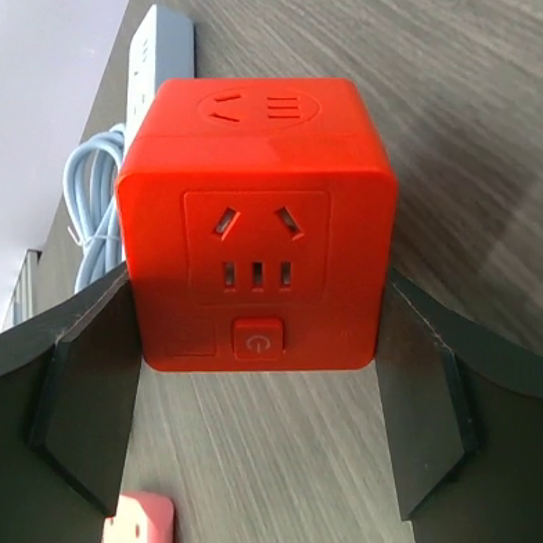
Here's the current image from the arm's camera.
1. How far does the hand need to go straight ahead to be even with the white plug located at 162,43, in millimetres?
Roughly 195 millimetres ahead of the tips.
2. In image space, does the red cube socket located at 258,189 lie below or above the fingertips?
The red cube socket located at 258,189 appears above the fingertips in the photo.
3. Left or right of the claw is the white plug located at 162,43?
Left, as far as I can tell.
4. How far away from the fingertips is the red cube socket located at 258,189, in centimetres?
Distance is 4.3 centimetres.
